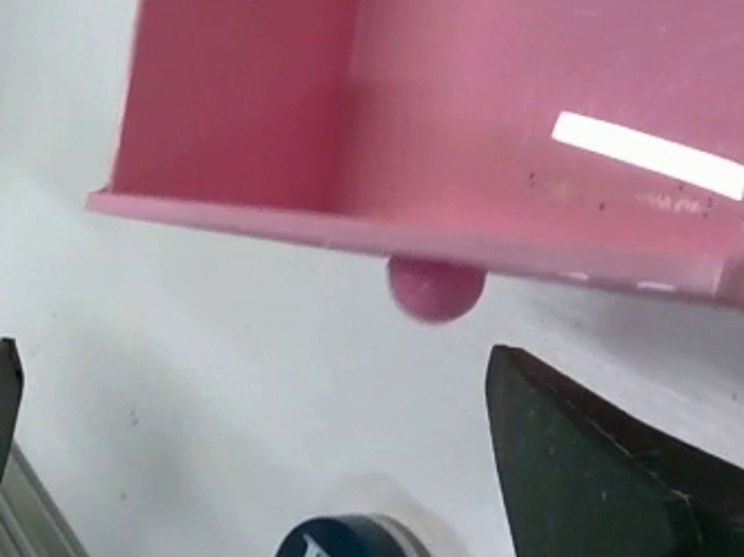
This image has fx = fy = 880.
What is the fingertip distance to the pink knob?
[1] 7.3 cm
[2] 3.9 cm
2
